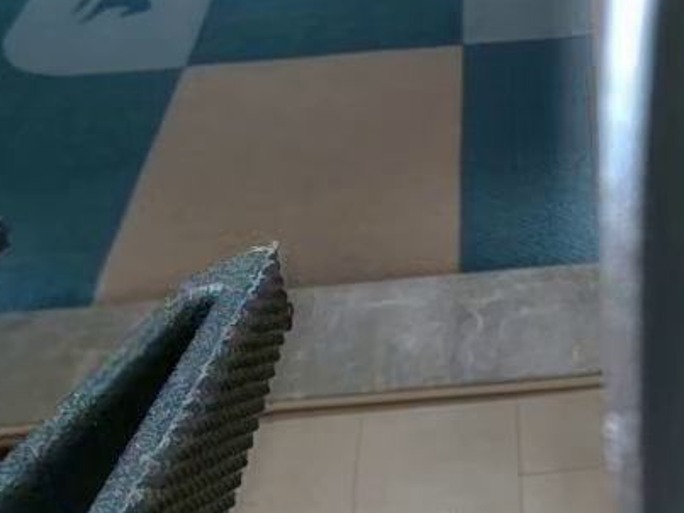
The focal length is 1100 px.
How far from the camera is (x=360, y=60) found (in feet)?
6.775

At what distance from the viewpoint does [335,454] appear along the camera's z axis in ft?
4.455

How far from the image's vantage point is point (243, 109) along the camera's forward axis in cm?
201.6

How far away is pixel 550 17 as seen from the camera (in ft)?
6.758

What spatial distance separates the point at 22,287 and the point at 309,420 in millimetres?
545

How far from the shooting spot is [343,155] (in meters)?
1.824

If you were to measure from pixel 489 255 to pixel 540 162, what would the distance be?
9.02 inches

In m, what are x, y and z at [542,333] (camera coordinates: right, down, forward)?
(0.258, 0.100, 1.415)

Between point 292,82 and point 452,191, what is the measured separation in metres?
0.495

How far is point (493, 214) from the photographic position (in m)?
1.611

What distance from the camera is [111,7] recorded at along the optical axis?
248.3 cm

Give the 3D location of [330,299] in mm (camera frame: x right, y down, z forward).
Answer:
(-12, 61, 1559)

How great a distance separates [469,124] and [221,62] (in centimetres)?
56.6

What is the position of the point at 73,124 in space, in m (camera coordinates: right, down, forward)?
(-0.449, -0.222, 2.101)

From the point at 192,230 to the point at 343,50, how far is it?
1.792 feet

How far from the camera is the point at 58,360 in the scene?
1576 mm

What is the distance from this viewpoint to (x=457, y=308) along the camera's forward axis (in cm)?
148.9
